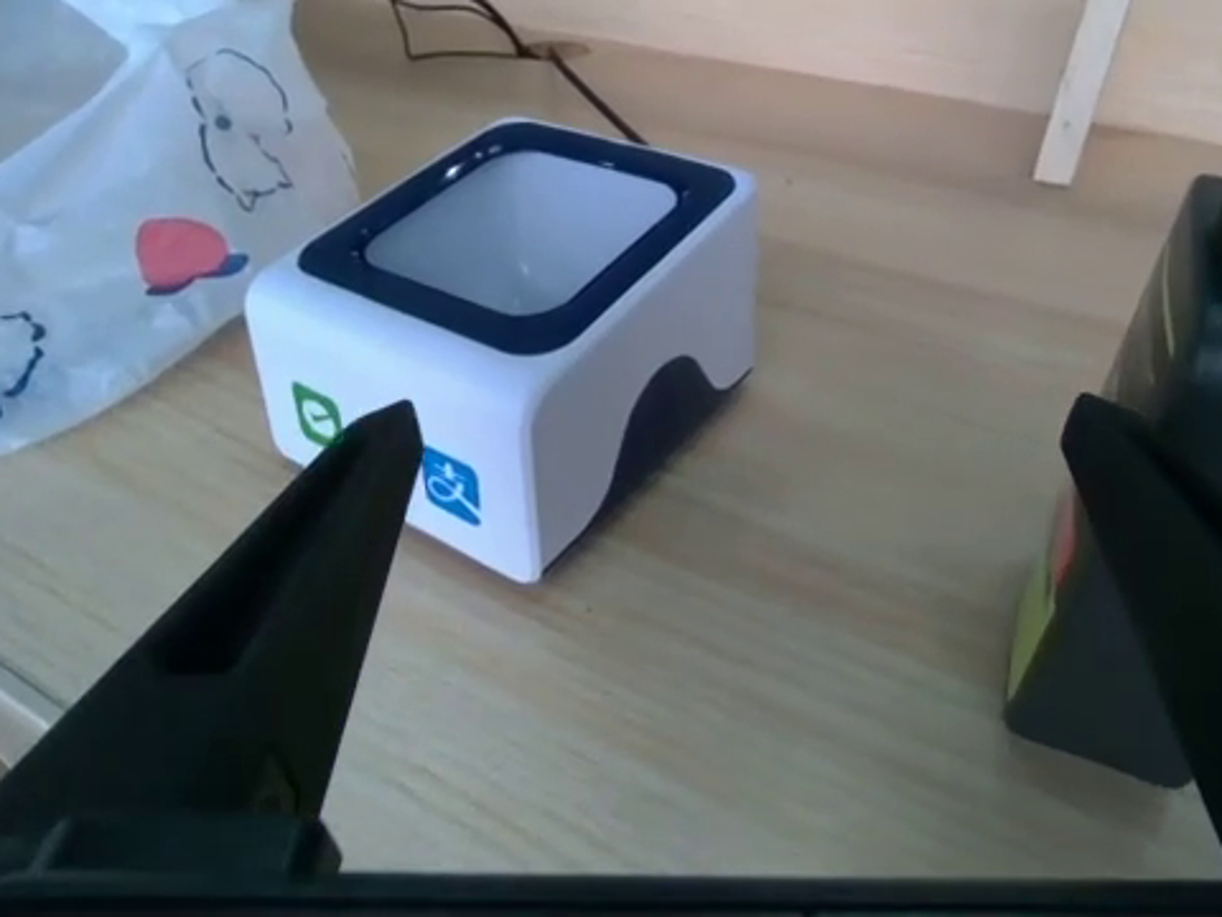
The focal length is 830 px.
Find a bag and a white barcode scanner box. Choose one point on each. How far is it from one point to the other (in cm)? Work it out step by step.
Bag: at (70, 263), depth ≈ 25.2 cm
White barcode scanner box: at (579, 370), depth ≈ 18.8 cm
Difference in the image plane ≈ 16.9 cm
Depth difference = 25.2 − 18.8 = 6.4 cm
Distance = √(difference in the image plane² + depth difference²) = √(16.9² + 6.4²) = 18.1 cm
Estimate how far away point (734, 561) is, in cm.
23.0
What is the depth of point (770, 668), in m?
0.21
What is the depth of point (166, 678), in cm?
7.3
